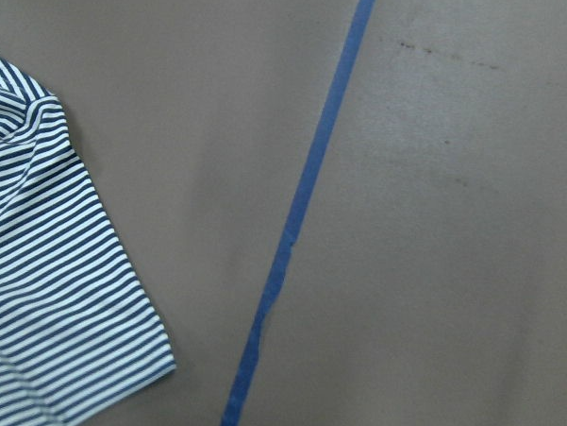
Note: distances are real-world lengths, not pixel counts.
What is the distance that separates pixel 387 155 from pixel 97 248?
0.630ft

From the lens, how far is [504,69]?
28.2 centimetres

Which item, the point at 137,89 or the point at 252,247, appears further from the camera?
the point at 137,89

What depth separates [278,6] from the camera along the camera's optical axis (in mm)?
298

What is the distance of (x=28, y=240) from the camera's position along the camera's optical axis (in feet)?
0.912

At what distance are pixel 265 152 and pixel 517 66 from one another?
0.173 metres

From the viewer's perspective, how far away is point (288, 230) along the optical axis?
0.271m

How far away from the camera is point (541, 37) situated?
0.284 metres

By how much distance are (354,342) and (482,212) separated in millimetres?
111

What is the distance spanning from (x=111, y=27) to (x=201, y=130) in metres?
0.102

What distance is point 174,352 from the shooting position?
262 mm

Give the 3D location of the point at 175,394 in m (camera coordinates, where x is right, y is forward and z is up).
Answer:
(-0.063, 0.258, -0.107)

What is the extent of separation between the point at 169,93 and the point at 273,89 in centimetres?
7.0

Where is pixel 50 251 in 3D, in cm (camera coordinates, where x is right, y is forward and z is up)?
(-14.8, 27.6, -2.5)

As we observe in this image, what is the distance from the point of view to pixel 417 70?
0.285 meters

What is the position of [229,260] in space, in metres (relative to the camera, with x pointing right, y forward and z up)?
(-0.033, 0.270, -0.029)

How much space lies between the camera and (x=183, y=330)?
26.4 cm

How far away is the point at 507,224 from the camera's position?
0.265 metres

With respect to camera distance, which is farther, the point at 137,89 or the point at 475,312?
the point at 137,89

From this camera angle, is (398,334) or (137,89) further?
(137,89)

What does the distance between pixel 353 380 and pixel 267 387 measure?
5.0cm
